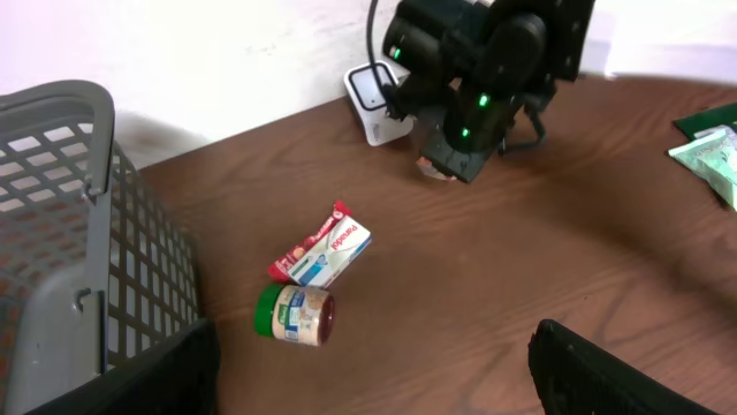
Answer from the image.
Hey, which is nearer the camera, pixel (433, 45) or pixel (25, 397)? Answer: Looks like pixel (433, 45).
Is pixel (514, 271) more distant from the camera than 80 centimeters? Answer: no
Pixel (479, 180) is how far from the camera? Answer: Its depth is about 61.0 centimeters.
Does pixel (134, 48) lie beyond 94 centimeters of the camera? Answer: no
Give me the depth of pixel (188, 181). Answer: Roughly 66.1 centimeters.
